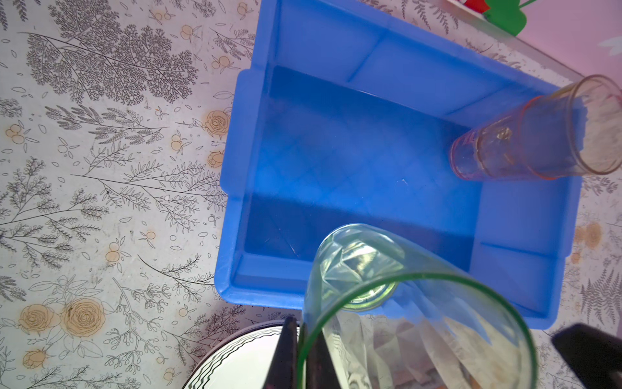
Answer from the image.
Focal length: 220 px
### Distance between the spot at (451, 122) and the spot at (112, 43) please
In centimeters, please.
42.6

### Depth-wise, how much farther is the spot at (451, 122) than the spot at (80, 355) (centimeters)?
8.2

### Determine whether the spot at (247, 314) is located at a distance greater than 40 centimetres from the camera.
no

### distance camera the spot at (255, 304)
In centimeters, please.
17.2

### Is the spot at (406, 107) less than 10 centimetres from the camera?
no

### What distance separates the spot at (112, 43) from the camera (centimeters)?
23.0

